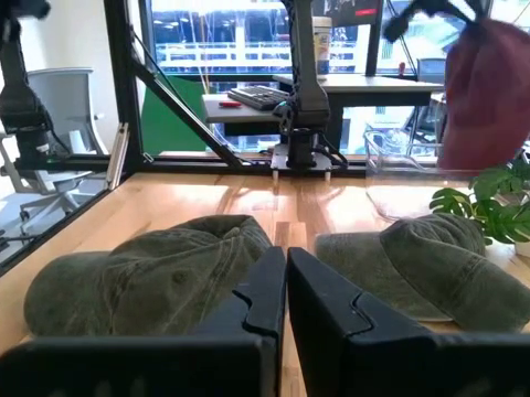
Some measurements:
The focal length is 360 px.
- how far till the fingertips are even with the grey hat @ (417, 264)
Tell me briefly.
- Around 22.1 cm forward.
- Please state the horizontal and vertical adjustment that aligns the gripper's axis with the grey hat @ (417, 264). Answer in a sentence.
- It's 15.6 cm right and 13.2 cm down.
